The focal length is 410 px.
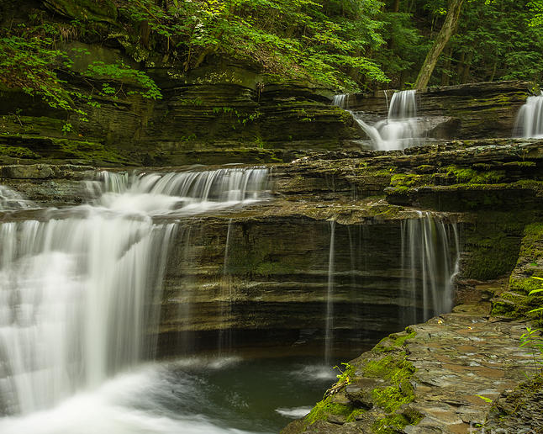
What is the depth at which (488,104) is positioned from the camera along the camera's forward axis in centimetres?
1321

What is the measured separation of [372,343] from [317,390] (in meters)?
1.43

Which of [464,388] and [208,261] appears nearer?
[464,388]

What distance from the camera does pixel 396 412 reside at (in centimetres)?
287

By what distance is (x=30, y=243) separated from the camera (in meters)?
5.87

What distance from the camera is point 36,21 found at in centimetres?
1085

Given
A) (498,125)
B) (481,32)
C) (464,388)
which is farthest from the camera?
(481,32)

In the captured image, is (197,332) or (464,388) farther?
(197,332)

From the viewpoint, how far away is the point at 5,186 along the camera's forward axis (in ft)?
23.5

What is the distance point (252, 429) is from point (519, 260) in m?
4.19

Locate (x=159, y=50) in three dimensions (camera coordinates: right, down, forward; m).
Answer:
(-3.64, -5.38, 12.90)

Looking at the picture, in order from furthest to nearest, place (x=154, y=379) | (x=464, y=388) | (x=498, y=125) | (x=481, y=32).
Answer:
(x=481, y=32) > (x=498, y=125) > (x=154, y=379) > (x=464, y=388)

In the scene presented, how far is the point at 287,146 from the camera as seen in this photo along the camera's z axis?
12568 millimetres

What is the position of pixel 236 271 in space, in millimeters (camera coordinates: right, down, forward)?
(-578, 876, 6681)

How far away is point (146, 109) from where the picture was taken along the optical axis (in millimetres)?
12141

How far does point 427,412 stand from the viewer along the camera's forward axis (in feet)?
9.14

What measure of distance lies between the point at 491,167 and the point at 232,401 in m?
5.37

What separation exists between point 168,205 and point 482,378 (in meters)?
6.81

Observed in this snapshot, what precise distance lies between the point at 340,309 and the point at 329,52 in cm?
1468

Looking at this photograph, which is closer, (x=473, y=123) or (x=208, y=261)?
(x=208, y=261)

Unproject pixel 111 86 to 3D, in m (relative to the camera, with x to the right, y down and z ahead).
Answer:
(-4.74, -3.87, 11.71)

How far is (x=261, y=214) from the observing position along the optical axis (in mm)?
6827

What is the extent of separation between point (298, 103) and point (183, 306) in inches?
321
